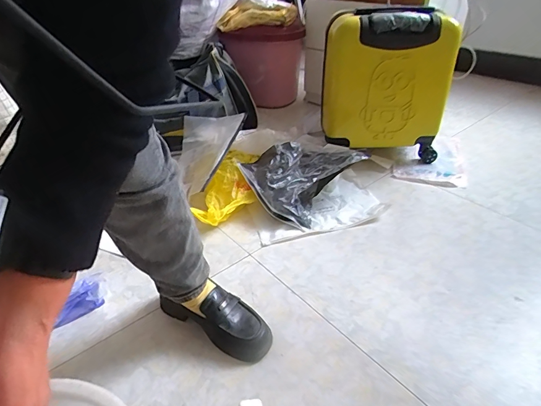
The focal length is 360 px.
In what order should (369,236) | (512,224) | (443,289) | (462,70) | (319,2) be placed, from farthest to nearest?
1. (462,70)
2. (319,2)
3. (512,224)
4. (369,236)
5. (443,289)

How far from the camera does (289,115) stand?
1.592 meters

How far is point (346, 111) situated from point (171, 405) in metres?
0.818

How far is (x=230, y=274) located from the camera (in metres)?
0.790

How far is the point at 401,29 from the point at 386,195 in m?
0.445

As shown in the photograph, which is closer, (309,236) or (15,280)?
(15,280)

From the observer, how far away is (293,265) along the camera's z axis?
0.806 m

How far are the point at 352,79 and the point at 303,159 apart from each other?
0.824ft

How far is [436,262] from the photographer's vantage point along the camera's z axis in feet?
2.783

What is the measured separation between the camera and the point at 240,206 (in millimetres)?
936

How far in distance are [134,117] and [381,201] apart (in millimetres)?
853

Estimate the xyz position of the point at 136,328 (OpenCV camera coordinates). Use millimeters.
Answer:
(-253, 238, 683)

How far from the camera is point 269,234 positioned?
2.938ft

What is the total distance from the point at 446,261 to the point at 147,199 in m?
0.717

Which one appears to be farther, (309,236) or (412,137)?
(412,137)

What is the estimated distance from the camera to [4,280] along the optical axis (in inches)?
10.56

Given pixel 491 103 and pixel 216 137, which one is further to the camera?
pixel 491 103

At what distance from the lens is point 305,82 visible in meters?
1.531

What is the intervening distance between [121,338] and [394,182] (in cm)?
86.7

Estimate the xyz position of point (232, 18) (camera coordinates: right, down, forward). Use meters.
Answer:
(-0.152, -0.728, 1.423)

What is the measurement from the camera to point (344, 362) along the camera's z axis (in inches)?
24.85

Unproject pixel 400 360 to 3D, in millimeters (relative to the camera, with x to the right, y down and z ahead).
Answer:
(229, 276, 633)

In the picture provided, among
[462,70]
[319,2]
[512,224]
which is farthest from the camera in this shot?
[462,70]
